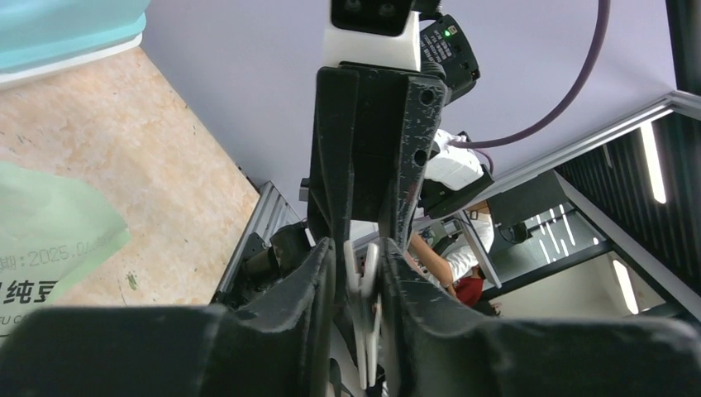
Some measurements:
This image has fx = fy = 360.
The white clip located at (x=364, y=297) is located 2.6 centimetres from the end effector's fingertips.
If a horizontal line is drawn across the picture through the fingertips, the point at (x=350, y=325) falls below it.
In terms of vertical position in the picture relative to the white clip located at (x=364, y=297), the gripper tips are further up.
